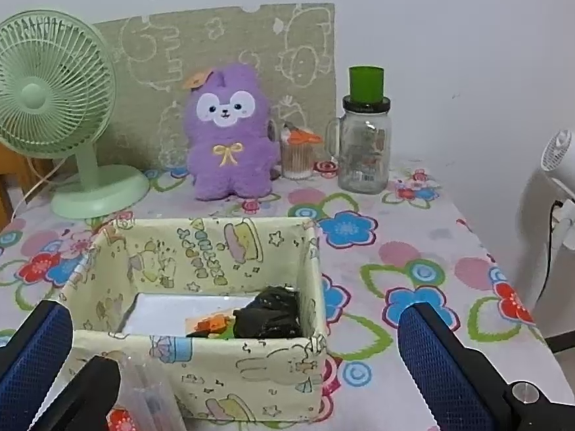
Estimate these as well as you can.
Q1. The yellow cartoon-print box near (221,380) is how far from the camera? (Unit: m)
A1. Roughly 0.249 meters from the viewpoint.

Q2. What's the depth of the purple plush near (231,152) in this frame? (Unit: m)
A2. About 0.595 meters.

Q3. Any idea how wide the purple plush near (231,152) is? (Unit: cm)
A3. Something like 12.4 centimeters.

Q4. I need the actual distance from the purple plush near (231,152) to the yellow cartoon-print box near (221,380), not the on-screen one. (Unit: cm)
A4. Straight line: 39.2 centimeters.

